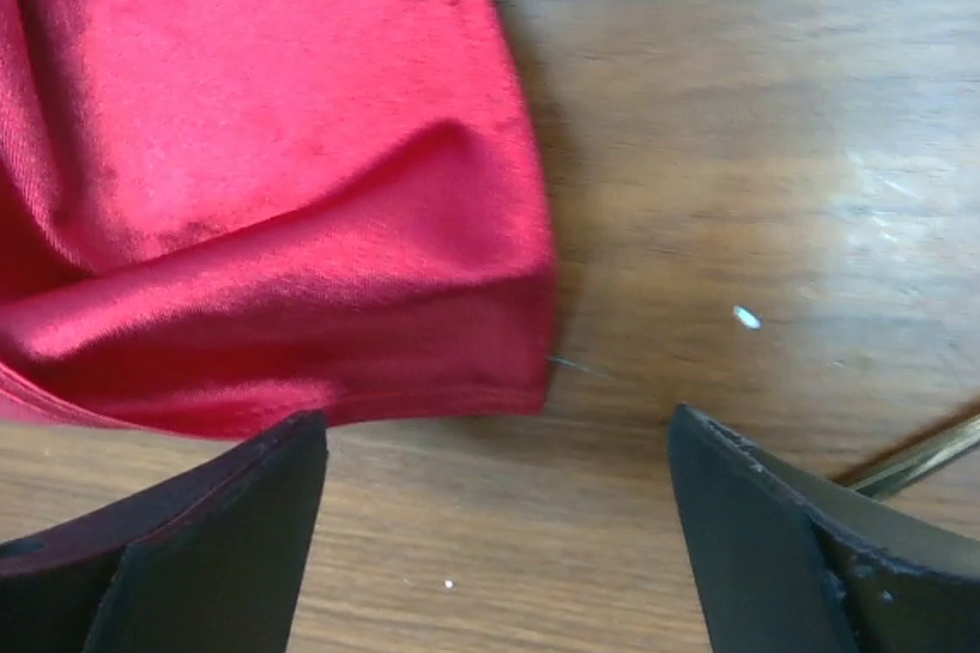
<question>I need to line up with the shiny red cloth napkin @ (243, 197). How far sideways? [cm]</question>
<answer>Left 5.6 cm</answer>
<question>How far forward is the shiny red cloth napkin @ (243, 197), measured from the fingertips along where the gripper points? [cm]</question>
<answer>3.7 cm</answer>
